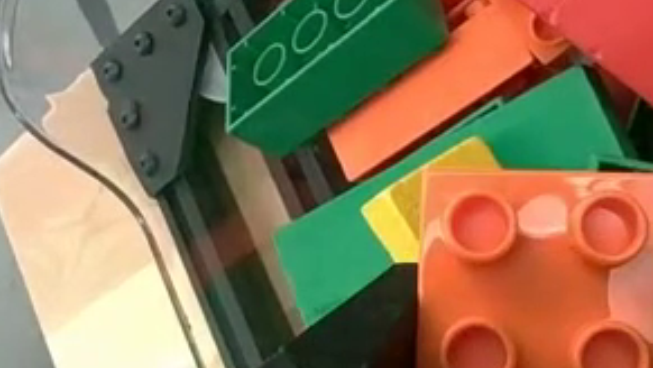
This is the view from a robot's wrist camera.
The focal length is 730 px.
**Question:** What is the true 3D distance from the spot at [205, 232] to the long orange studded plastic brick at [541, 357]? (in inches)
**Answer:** 8.0 in

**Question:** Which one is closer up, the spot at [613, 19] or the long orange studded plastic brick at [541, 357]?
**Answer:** the long orange studded plastic brick at [541, 357]

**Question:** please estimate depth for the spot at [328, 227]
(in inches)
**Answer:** 7.2 in

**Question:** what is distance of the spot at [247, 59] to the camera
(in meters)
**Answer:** 0.214 m

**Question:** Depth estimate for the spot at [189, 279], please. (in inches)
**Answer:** 11.3 in

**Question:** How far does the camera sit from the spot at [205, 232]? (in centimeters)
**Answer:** 27.7 cm

